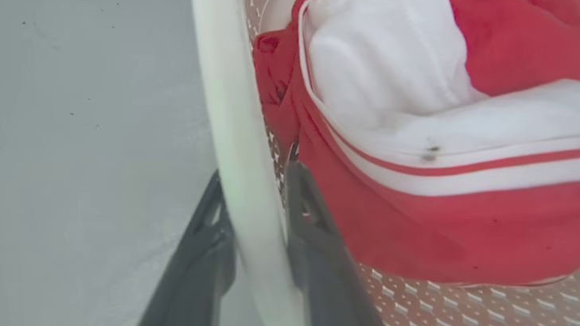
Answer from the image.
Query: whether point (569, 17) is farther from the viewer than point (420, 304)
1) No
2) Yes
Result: 1) No
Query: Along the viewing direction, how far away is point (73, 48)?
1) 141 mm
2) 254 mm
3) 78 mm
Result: 2) 254 mm
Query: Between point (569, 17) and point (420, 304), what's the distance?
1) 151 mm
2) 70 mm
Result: 1) 151 mm
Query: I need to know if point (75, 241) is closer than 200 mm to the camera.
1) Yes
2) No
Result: 2) No
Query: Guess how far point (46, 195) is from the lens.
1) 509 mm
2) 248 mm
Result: 2) 248 mm
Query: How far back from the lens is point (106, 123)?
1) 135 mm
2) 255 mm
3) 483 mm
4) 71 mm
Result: 2) 255 mm
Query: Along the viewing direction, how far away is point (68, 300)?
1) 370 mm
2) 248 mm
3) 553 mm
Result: 2) 248 mm
